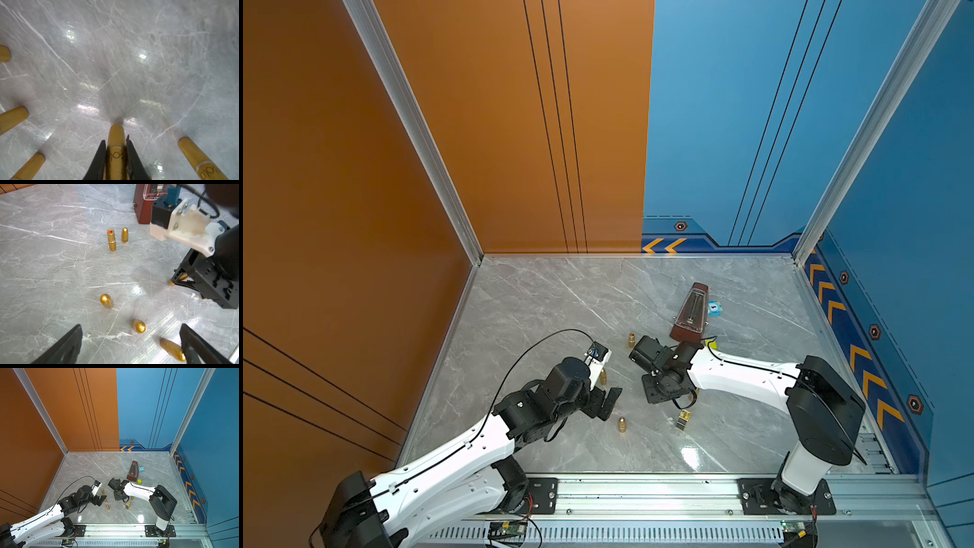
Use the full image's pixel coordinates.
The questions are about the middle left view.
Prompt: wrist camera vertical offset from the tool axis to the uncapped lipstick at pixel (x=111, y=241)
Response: Up: 3.9 centimeters

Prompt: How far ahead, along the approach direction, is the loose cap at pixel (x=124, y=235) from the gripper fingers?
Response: About 21.8 centimeters

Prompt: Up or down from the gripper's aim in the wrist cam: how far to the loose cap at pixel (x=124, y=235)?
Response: Up: 4.8 centimeters

